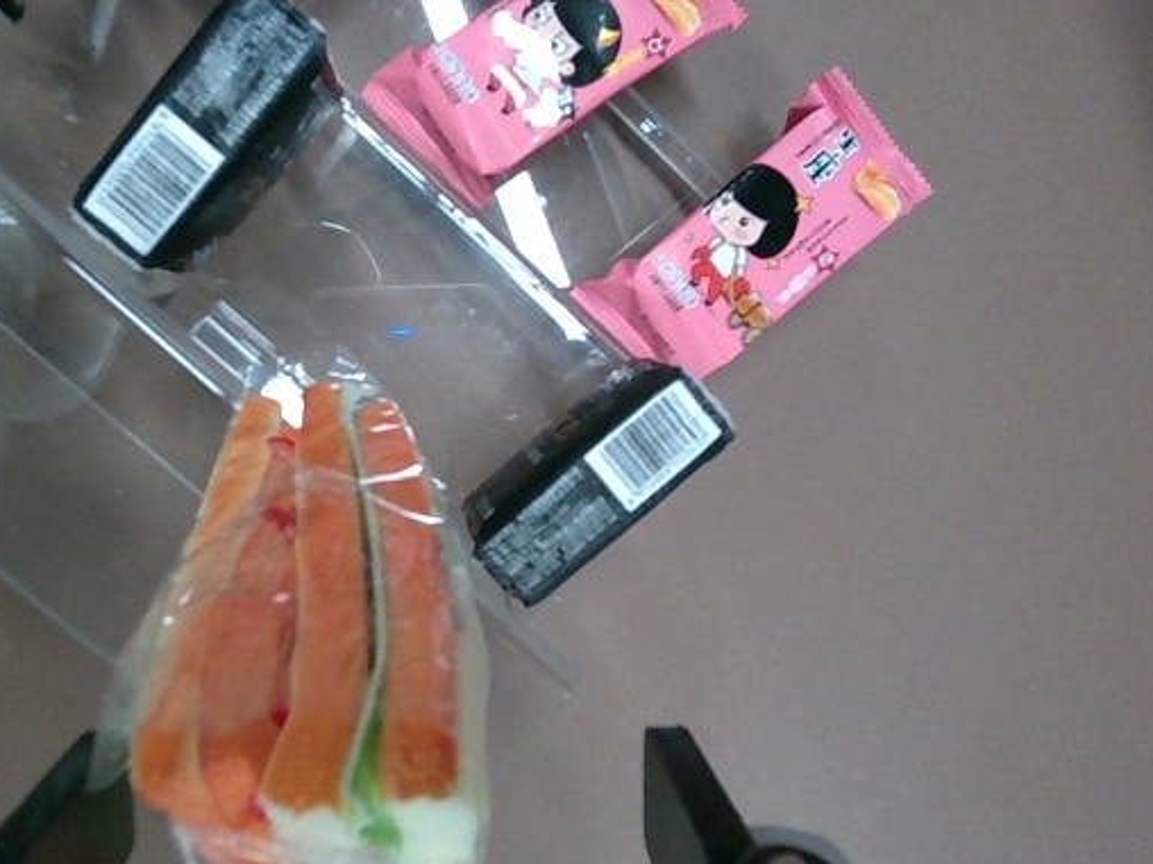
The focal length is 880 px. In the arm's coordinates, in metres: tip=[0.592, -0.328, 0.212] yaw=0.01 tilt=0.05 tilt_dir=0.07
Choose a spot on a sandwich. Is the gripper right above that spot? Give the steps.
Sandwich: pixel (309, 665)
Going straight down, the gripper lands at: (395, 736)
Offset right in the picture ≈ -0.013 m
Offset up in the picture ≈ 0.020 m
Picture right, in the arm's axes = (cos(yaw), sin(yaw)) = (cos(0.01), sin(0.01)) = (1.000, 0.010)
Picture up, in the arm's axes = (-sin(yaw), cos(yaw)) = (-0.010, 1.000)
Move = offset right × picture right + offset up × picture up = -0.013 × (1.000, 0.010) + 0.020 × (-0.010, 1.000) = (-0.013, 0.020) m
Target = tip + move = (0.592, -0.328) + (-0.013, 0.020) = (0.579, -0.308) m
Length of the move = √((-0.013)² + 0.020²) = 0.024 m
Lined up (within 0.02 m)? 0.024 ≥ 0.02, so no
